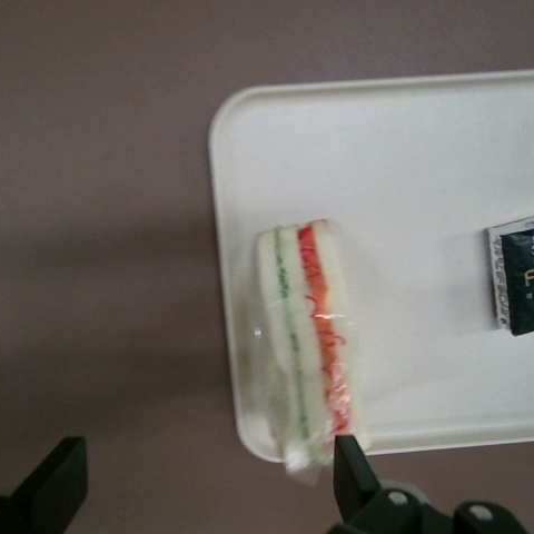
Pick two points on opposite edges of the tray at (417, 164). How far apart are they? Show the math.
Real size ≈ 27.2 cm
Edges: (415, 79), (438, 447)
Size in the image = sqrt((438 - 415)^2 + (447 - 79)^2) = 369 px
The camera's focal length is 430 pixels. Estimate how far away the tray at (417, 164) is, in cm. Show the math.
Distance = focal length * real size / size in the image = 430 * 27.2 / 369 = 31.7 cm
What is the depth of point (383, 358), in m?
0.322
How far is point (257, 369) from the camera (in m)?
0.317
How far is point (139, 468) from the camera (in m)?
0.339
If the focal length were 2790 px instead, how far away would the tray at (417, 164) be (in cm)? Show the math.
Distance = focal length * real size / size in the image = 2790 * 27.2 / 369 = 205.7 cm
